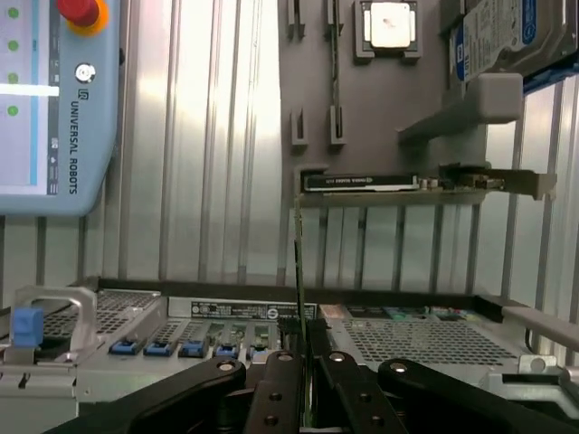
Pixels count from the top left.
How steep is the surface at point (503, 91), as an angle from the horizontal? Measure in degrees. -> 2 deg
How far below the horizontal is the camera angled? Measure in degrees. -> 86 deg
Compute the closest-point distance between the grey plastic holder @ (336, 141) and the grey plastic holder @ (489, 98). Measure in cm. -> 5.3 centimeters
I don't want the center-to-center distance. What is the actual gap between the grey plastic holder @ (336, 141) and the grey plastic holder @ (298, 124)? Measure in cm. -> 2.0 centimeters
